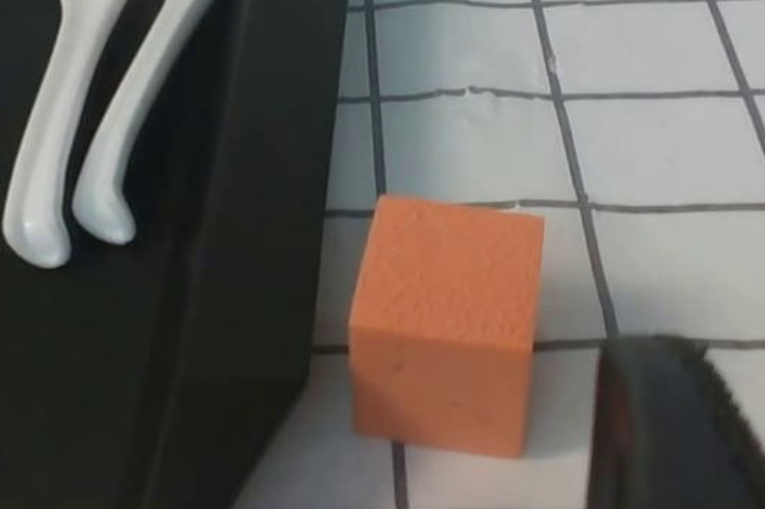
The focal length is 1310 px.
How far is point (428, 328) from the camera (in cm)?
24.9
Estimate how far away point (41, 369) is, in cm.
28.9
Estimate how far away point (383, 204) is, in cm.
27.3
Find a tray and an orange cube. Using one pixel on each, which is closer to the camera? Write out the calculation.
Tray: pixel (255, 154), depth ≈ 30.3 cm
Orange cube: pixel (444, 320), depth ≈ 25.0 cm
Compare the depths: 25.0 < 30.3
Closer: orange cube
